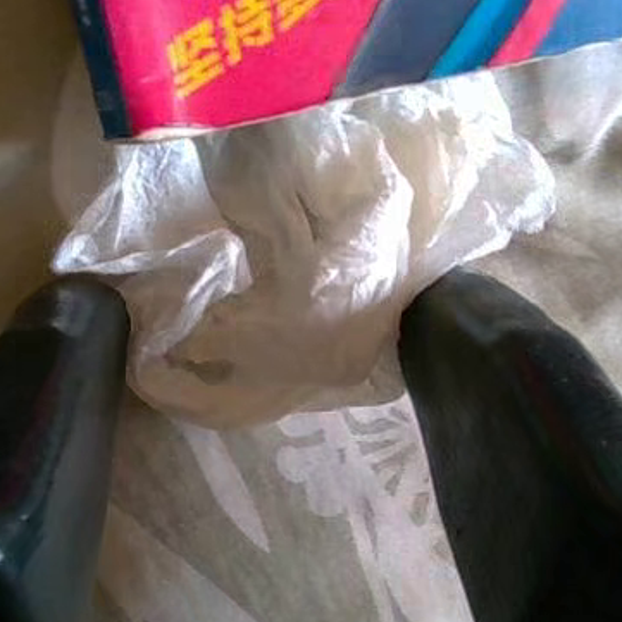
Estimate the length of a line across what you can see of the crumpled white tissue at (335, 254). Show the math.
Real size ≈ 6.7 cm
Edges: (124, 298), (553, 210)
Size in the image = √((553 - 124)² + (298 - 210)²) = 438 px
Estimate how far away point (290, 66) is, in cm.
7.4
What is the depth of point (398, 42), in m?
0.076
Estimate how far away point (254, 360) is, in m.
0.101
